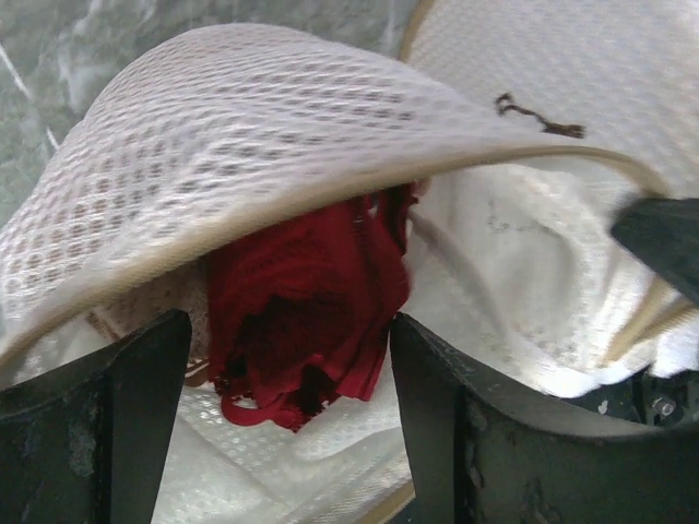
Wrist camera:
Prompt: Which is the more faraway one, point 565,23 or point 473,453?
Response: Point 565,23.

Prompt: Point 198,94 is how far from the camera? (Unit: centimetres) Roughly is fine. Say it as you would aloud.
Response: Twelve centimetres.

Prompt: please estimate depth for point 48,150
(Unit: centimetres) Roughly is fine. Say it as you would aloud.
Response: Nineteen centimetres.

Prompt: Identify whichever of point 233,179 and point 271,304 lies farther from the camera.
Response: Point 271,304.

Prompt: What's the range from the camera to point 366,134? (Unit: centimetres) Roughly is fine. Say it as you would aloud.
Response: Ten centimetres.

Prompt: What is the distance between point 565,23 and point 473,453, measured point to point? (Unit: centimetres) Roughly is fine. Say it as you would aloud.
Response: Fifteen centimetres.

